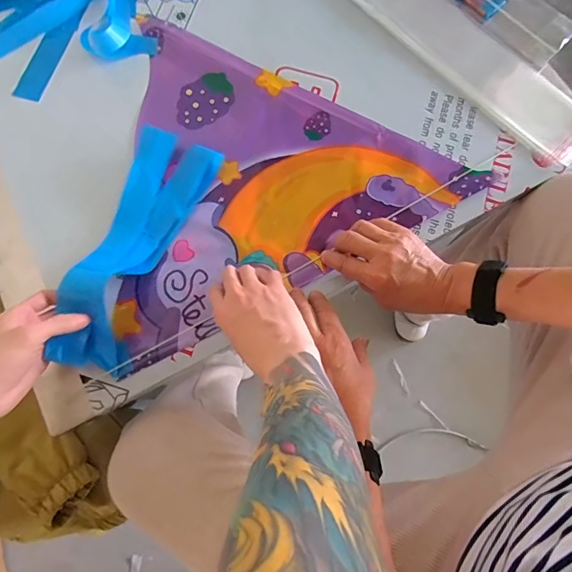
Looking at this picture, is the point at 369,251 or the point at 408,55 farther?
the point at 408,55

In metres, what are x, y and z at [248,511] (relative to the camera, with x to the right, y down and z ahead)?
(-0.016, 0.097, 0.176)

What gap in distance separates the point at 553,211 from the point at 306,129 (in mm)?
337

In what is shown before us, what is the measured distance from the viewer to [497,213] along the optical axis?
1.883 ft

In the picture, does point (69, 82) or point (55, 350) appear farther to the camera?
point (69, 82)

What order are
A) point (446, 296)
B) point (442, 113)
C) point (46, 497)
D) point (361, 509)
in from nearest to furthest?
point (361, 509), point (446, 296), point (46, 497), point (442, 113)

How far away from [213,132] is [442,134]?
305mm

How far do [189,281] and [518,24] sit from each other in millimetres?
578

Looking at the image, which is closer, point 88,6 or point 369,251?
point 369,251

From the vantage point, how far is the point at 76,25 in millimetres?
597

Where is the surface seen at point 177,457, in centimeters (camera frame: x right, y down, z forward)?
(-11.5, 18.2, 43.7)

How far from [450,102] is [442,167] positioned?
0.100 metres

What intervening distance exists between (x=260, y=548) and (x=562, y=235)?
1.846ft

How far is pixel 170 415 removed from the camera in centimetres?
48.2

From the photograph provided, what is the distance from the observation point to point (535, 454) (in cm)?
38.1

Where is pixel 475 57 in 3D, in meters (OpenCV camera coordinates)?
(0.262, -0.316, 0.568)

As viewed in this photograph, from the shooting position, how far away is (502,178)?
20.62 inches

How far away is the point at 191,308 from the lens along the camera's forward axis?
0.492 m

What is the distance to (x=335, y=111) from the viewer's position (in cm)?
55.1

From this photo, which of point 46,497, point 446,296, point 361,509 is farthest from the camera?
point 46,497

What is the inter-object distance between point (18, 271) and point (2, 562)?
659mm

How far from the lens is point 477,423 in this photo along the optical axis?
0.865 m

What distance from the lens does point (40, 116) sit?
549mm
